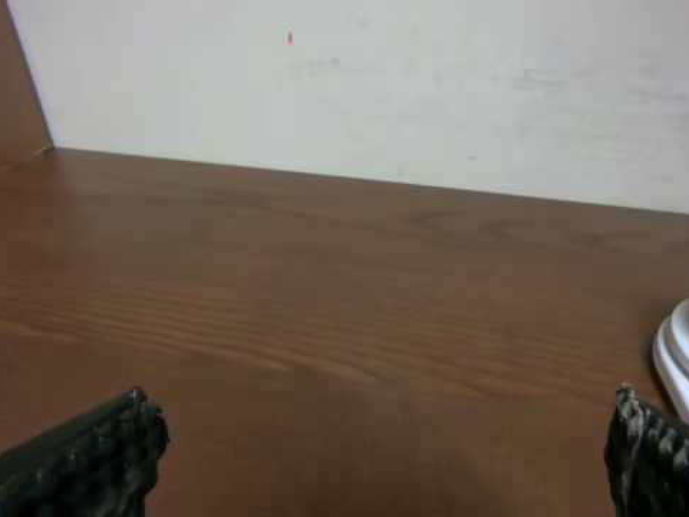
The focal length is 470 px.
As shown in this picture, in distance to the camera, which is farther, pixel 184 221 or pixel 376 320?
pixel 184 221

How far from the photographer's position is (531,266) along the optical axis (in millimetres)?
441

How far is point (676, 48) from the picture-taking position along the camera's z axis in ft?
1.545

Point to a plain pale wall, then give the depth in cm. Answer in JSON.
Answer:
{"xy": [428, 86], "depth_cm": 54.9}

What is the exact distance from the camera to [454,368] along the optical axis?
12.88 inches

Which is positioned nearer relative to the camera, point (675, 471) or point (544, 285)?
point (675, 471)

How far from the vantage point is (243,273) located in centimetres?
42.9

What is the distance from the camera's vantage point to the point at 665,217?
537 millimetres

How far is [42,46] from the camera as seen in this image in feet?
2.049

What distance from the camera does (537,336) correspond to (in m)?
0.355

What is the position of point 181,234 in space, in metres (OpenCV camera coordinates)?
(-0.163, -0.024, 0.487)

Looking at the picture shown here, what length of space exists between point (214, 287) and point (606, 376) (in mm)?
317

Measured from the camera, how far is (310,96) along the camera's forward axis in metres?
0.585

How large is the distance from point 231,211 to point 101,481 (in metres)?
0.466

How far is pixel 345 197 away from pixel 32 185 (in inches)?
14.52

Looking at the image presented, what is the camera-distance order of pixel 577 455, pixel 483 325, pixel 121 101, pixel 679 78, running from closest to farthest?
1. pixel 577 455
2. pixel 483 325
3. pixel 679 78
4. pixel 121 101

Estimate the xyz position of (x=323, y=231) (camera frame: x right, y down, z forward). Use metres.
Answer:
(-0.021, -0.028, 0.497)

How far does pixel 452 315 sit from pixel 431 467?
143mm
